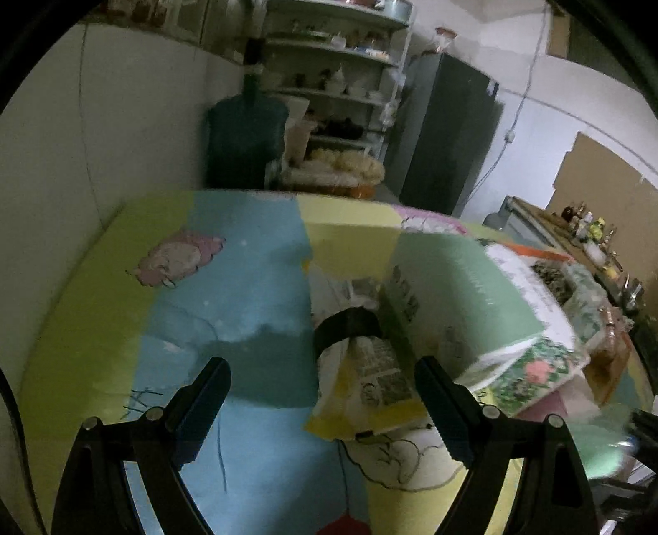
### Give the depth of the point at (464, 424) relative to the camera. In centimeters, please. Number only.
6.3

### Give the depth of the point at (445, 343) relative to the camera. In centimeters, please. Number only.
11.0

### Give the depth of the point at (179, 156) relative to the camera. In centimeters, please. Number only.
48.3

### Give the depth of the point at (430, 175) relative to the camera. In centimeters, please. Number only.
181.4

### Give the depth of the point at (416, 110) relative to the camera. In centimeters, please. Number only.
155.5

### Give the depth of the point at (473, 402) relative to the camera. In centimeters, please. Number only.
7.3

